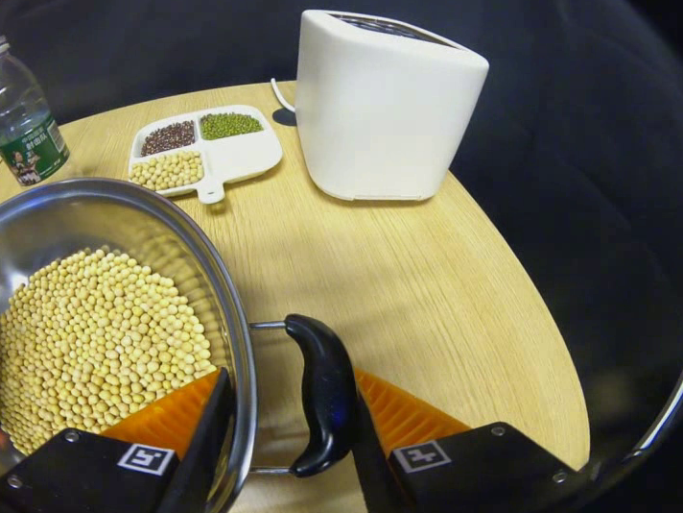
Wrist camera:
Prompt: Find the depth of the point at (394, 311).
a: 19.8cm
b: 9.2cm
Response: a

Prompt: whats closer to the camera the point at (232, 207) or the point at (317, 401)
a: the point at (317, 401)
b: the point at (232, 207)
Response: a

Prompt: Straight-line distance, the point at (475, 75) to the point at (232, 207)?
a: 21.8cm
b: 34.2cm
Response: a

